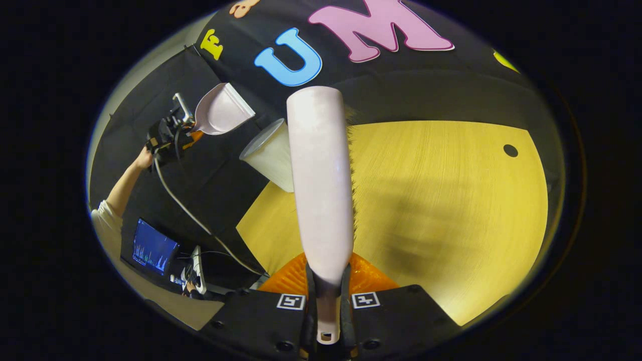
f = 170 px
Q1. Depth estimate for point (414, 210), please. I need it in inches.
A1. 13.0in.

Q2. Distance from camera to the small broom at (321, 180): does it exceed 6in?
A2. No.

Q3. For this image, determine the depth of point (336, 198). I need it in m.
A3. 0.092m.

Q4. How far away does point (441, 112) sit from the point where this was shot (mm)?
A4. 378mm.

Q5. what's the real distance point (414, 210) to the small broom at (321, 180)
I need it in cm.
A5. 33.1cm.

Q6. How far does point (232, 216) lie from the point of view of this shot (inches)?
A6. 42.5in.

